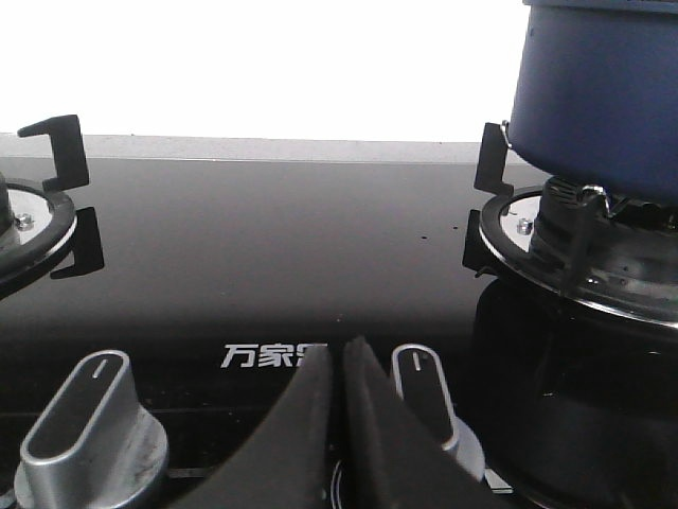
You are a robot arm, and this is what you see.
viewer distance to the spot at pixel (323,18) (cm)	50.9
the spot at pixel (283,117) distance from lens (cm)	55.0
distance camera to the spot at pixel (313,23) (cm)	51.1
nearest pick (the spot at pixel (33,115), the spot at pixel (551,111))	spot at pixel (551,111)
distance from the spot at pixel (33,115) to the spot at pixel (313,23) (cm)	29.7
